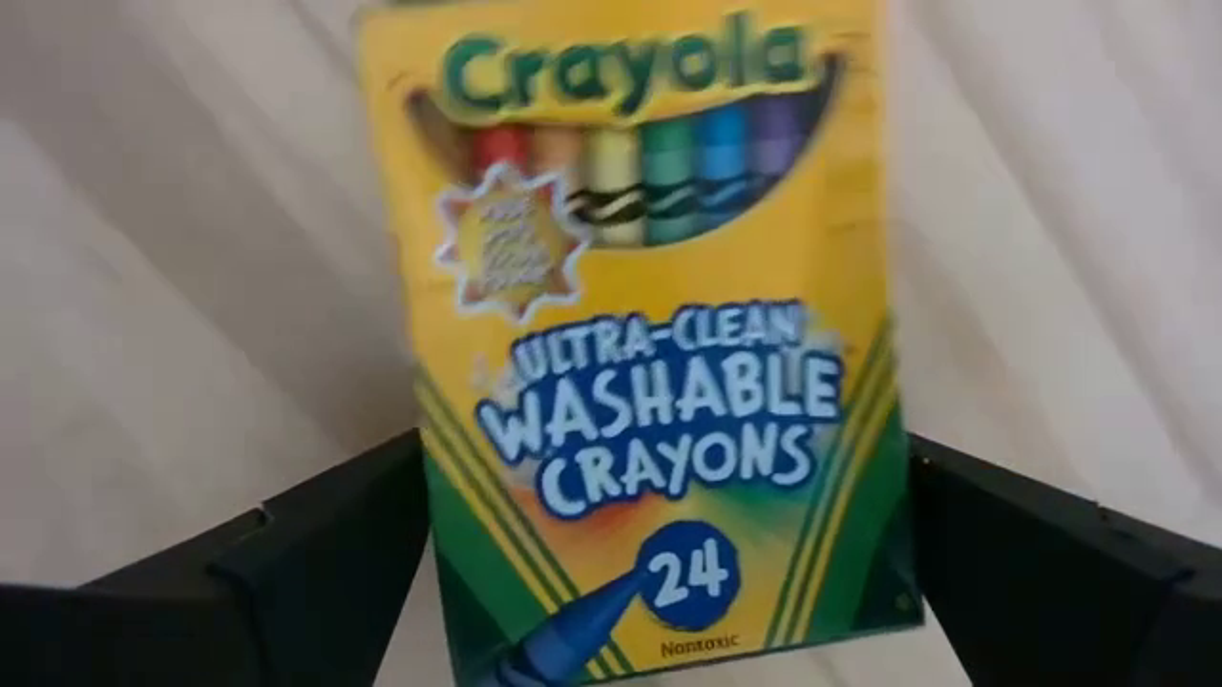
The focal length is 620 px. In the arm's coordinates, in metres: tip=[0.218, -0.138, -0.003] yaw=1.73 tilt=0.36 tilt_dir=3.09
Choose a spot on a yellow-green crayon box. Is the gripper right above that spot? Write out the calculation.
Yellow-green crayon box: pixel (650, 327)
Spot straight below the gripper: (664, 451)
Offset right in the picture ≈ -0.007 m
Offset up in the picture ≈ 0.021 m
Picture right, in the arm's axes = (cos(yaw), sin(yaw)) = (cos(1.73), sin(1.73)) = (-0.159, 0.987)
Picture up, in the arm's axes = (-sin(yaw), cos(yaw)) = (-0.987, -0.159)
Move = offset right · picture right + offset up · picture up = -0.007 · (-0.159, 0.987) + 0.021 · (-0.987, -0.159) = (-0.020, -0.010) m
New position = tip + move = (0.218, -0.138) + (-0.020, -0.010) = (0.198, -0.148) m
Distance to move = √((-0.020)² + (-0.010)²) = 0.022 m
Lined up (within 0.02 m)? 0.022 ≥ 0.02, so no
